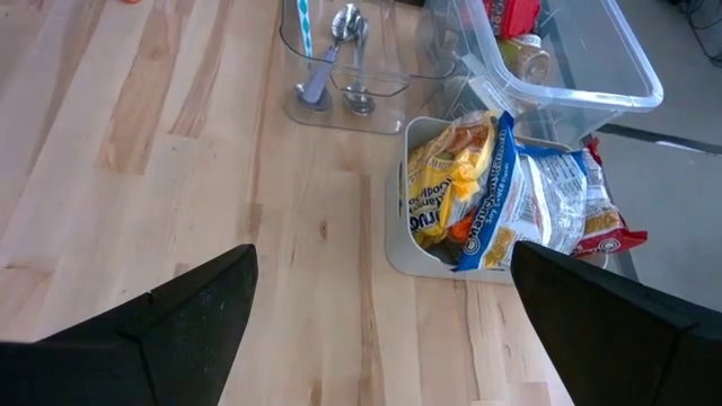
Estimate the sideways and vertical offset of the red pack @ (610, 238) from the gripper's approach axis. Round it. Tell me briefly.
Shift 8 inches to the right and 3 inches down.
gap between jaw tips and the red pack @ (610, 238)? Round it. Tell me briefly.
Something like 12 inches.
